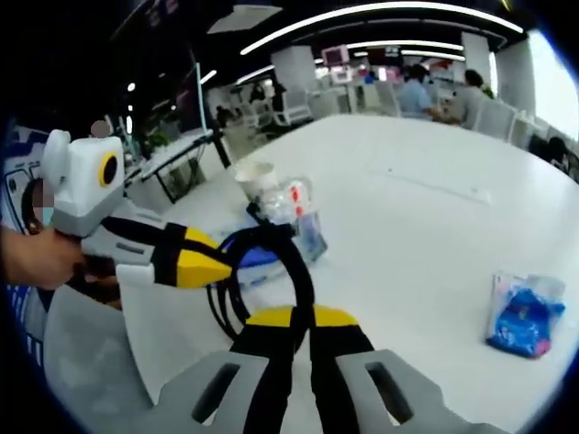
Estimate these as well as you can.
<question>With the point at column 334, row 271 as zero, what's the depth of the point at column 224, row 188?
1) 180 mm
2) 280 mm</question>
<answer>2)</answer>
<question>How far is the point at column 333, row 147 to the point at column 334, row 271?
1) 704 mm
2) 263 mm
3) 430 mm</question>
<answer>3)</answer>
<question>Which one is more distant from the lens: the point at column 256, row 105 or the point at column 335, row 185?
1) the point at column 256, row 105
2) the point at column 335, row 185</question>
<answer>1)</answer>
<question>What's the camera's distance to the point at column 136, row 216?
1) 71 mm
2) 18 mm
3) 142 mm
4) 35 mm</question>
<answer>3)</answer>
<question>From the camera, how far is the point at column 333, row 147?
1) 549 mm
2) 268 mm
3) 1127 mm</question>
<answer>1)</answer>
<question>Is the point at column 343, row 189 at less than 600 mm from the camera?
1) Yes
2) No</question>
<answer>1)</answer>
